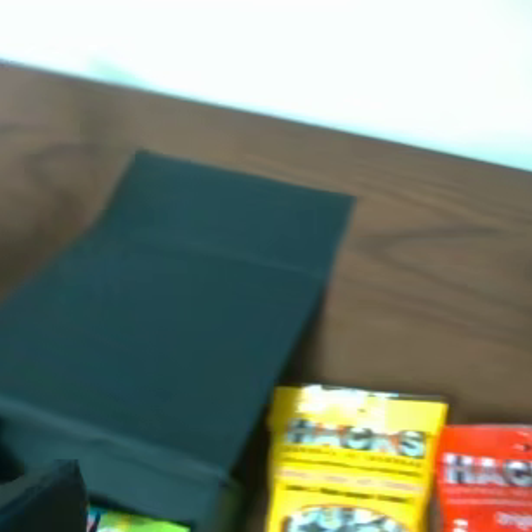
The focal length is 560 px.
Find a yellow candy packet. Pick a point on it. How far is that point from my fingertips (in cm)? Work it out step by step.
Where the fingertips would meet: pixel (350, 503), depth ≈ 9.5 cm
Yellow candy packet: pixel (354, 437), depth ≈ 36.1 cm
Ahead = object depth - fingertip depth = 36.1 - 9.5 = 26.6 cm
Right of the fingertips ≈ 0.2 cm
Down from the fingertips ≈ 5.5 cm
Straight-line distance = sqrt(ahead^2 + right^2 + down^2) = sqrt(26.6^2 + 0.2^2 + 5.5^2) = 27.2 cm
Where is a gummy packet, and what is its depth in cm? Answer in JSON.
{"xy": [524, 475], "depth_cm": 34.5}
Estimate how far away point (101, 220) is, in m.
0.460
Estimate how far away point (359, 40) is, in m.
0.437
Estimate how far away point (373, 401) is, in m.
0.374
